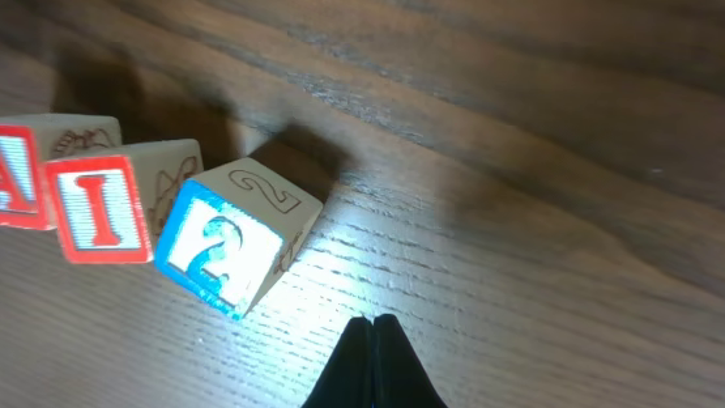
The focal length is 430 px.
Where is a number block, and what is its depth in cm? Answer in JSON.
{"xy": [242, 220], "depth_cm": 10.4}
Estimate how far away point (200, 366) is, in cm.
16.0
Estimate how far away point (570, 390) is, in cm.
12.8
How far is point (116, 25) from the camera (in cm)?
13.2
